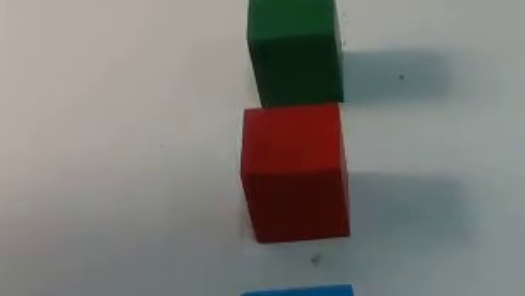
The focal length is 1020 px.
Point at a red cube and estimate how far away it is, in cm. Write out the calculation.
Position in the image: (295, 180)
Opposite edges: (289, 106), (298, 239)
Size in pixels = √((298 − 289)² + (239 − 106)²) = 133 px
Real size ≈ 6.7 cm
Depth = focal length × real size / size in pixels = 1020 × 6.7 / 133 = 51.4 cm
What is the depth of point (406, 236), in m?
0.53
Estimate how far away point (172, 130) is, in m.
0.60
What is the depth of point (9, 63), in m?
0.65
